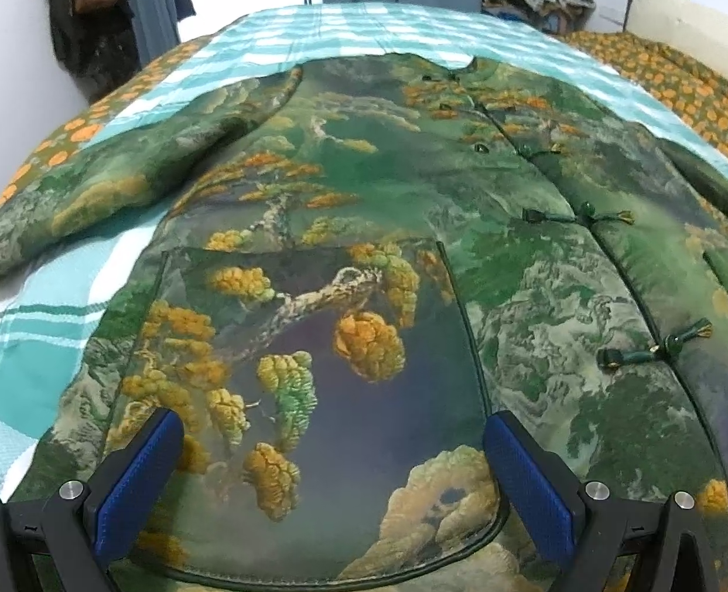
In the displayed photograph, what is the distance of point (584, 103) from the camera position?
1.146 feet

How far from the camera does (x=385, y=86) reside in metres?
0.356

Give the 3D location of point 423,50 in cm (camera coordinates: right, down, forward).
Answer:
(12.6, -47.7, 58.5)

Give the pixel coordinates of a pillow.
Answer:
(716, 33)

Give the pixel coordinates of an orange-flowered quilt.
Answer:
(716,98)

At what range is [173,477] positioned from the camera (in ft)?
0.325

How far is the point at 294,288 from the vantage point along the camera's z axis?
0.510 ft

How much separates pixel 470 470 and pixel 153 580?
0.109 meters

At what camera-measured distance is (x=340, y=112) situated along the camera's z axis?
0.301 metres

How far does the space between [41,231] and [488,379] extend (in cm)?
31.9

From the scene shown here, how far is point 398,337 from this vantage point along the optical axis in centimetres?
13.8

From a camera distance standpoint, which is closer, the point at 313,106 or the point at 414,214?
the point at 414,214

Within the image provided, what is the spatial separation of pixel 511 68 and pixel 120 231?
0.517 m

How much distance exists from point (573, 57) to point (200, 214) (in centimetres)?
125.9

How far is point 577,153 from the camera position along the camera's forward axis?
264 millimetres

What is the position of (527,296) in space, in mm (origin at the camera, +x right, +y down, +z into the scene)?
(72, 0, 148)

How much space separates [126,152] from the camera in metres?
0.255

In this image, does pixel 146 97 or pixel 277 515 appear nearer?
pixel 277 515

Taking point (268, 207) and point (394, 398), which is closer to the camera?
point (394, 398)

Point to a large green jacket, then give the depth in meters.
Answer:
(394,250), 0.172 meters
